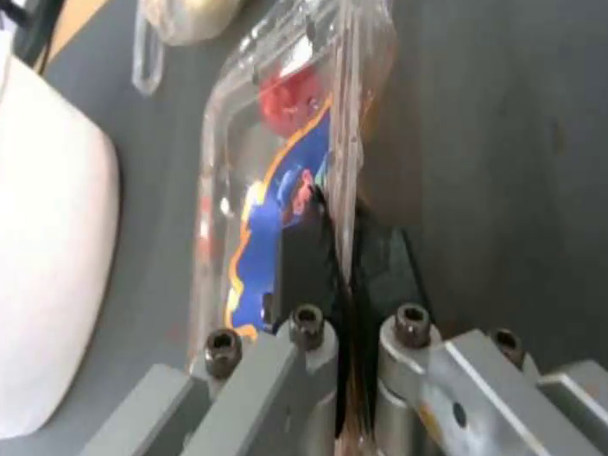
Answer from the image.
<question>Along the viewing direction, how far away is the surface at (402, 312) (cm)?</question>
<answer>Roughly 9.4 cm.</answer>
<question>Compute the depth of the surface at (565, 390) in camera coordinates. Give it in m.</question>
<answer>Roughly 0.076 m.</answer>
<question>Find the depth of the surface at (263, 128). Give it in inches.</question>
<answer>Roughly 6.4 in.</answer>
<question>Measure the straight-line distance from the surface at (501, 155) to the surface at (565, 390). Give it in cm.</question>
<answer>Roughly 7.0 cm.</answer>
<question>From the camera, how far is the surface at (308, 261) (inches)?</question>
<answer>Roughly 4.3 in.</answer>
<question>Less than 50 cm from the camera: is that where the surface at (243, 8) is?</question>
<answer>Yep.</answer>
